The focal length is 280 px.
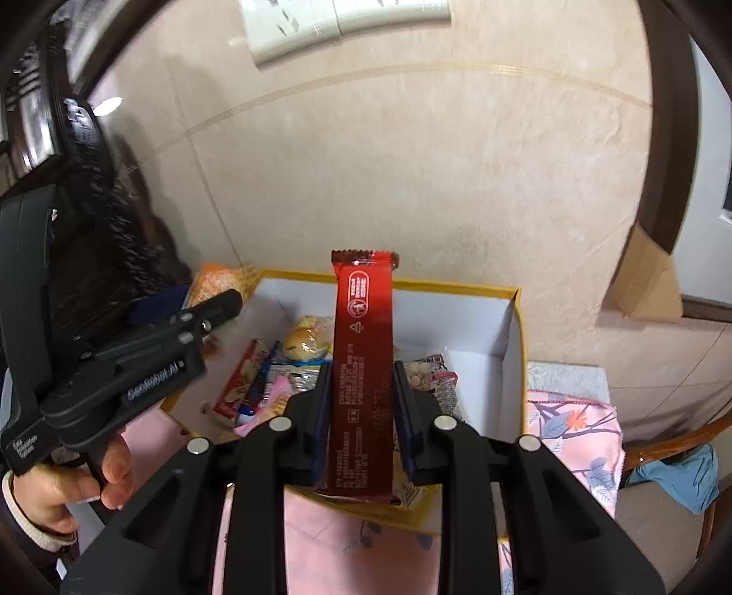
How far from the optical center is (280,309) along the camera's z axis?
1.319 feet

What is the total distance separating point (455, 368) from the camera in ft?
1.088

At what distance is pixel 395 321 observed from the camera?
1.126 ft

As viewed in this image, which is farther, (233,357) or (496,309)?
(233,357)

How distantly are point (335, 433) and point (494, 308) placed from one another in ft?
0.761

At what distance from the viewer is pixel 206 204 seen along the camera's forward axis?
31.7cm

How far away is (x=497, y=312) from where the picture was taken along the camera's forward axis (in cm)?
27.7

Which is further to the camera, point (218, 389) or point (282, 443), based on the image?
point (218, 389)

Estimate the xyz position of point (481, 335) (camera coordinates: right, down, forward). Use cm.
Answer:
(14.0, 4.2, 30.9)

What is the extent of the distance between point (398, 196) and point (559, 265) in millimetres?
174

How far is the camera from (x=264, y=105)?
207mm

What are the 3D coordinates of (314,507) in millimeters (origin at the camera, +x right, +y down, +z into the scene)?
(-51, 220, 236)

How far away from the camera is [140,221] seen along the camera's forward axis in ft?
0.880

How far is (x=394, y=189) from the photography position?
0.782ft

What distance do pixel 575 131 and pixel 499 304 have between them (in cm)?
18.8

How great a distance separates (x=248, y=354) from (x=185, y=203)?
0.234m

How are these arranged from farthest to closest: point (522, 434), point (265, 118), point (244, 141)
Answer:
1. point (244, 141)
2. point (265, 118)
3. point (522, 434)
